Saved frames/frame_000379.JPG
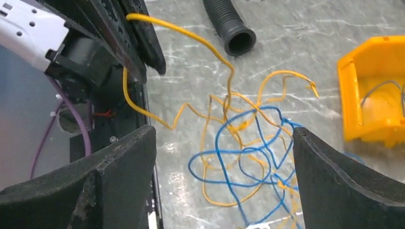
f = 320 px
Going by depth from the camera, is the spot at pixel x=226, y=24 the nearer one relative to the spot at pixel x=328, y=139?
nope
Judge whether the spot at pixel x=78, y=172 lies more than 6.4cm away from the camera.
yep
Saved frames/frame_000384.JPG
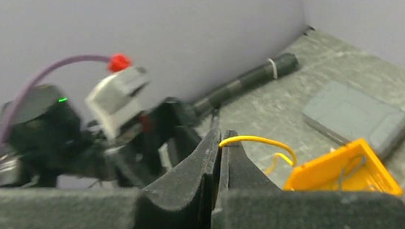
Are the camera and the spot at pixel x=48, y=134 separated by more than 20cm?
yep
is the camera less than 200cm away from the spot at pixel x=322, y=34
yep
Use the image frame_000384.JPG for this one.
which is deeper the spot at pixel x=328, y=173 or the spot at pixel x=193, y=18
the spot at pixel x=193, y=18
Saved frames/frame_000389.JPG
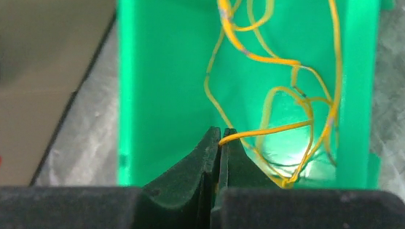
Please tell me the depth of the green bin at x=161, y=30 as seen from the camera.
about 17cm
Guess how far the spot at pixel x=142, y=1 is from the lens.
about 16cm
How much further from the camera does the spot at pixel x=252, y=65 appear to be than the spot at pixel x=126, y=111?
about 4cm
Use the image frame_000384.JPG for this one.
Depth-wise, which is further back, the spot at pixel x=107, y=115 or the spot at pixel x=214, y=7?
the spot at pixel x=214, y=7
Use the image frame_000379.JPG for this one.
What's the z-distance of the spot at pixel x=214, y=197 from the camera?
about 43cm
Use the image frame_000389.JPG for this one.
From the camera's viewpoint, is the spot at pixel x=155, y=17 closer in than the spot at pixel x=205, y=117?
yep
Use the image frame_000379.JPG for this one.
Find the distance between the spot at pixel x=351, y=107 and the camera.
about 38cm
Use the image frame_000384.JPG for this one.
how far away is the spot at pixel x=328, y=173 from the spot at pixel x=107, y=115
about 46cm
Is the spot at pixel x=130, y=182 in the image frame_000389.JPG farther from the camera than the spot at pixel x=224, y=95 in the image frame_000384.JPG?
nope
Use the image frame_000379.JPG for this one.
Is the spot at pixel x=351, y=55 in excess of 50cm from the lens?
nope
